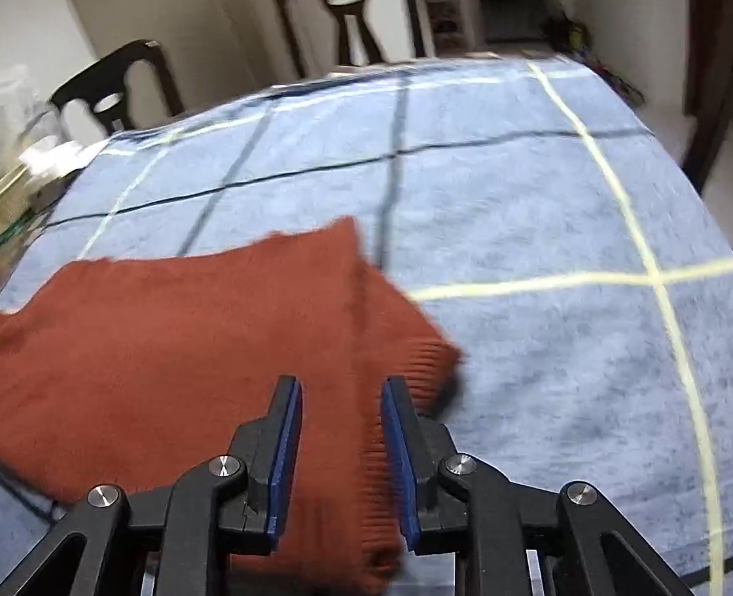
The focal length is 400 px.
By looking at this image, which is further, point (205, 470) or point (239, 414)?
point (239, 414)

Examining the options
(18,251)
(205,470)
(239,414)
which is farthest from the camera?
(18,251)

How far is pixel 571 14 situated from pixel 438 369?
3.481 meters

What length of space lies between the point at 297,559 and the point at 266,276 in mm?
165

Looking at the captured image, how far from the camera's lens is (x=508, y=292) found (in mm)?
198

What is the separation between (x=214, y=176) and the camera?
373 mm

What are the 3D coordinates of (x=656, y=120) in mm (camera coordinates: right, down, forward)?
(1589, -933, 1607)

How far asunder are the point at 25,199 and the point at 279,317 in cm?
69.3

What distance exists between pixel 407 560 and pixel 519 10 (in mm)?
3941

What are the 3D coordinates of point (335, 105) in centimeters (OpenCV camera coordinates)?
(-3.2, -21.3, 41.1)

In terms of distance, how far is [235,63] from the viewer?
1.005 m

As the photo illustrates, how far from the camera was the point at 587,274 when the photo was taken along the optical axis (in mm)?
193

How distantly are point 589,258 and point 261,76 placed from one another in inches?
44.77

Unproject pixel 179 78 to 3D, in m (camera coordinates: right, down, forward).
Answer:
(-0.583, -0.697, 1.045)

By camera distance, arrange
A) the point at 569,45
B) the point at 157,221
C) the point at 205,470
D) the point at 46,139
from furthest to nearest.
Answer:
the point at 569,45
the point at 46,139
the point at 157,221
the point at 205,470

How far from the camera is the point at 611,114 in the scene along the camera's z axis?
11.53 inches

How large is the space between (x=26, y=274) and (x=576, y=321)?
549 mm

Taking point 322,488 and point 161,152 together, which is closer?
point 322,488

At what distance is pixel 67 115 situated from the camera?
75.7cm

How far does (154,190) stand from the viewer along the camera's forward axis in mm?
398

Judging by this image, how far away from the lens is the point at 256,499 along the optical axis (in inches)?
2.82

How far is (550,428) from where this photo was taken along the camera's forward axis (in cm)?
14.9

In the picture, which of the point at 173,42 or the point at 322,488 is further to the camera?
the point at 173,42
